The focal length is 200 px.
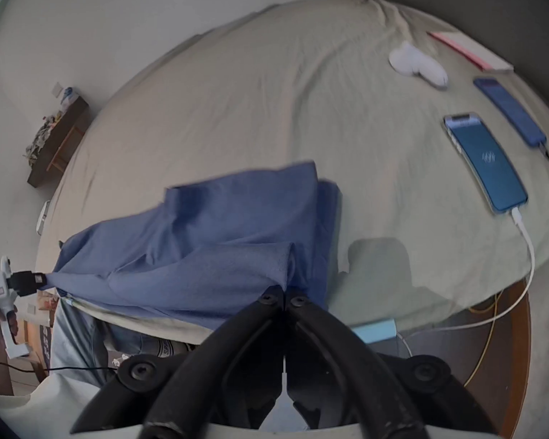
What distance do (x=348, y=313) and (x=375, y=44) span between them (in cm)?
52.0

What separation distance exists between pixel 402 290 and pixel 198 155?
328 mm

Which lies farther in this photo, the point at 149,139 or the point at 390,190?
the point at 149,139

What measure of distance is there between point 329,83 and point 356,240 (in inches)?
10.59

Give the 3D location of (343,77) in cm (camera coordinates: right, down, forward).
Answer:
(11.9, -24.4, 28.2)

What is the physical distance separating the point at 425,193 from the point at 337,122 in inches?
5.79

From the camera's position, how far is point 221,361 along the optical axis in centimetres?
5.4

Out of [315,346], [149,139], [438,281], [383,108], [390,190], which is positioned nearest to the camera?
[315,346]

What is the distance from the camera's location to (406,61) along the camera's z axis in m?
0.232

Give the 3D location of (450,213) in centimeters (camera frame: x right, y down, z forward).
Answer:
(17.4, -0.1, 15.4)

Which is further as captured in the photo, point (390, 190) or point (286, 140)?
point (286, 140)

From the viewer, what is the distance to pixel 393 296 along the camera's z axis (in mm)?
149

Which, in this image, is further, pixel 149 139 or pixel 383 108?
pixel 149 139

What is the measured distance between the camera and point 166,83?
0.580m

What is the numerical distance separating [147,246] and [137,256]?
0.026 m

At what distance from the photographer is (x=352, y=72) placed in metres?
0.280

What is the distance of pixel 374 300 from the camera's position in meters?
0.154

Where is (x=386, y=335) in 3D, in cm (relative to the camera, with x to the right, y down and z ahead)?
(9.0, 9.8, 13.5)

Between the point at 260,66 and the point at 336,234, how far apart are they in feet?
1.391

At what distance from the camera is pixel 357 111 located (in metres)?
0.241

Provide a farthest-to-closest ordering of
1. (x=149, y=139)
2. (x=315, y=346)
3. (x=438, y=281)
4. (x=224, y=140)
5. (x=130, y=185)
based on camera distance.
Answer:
(x=149, y=139) → (x=130, y=185) → (x=224, y=140) → (x=438, y=281) → (x=315, y=346)

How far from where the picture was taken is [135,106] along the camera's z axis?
607mm

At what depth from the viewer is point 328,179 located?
21.5cm
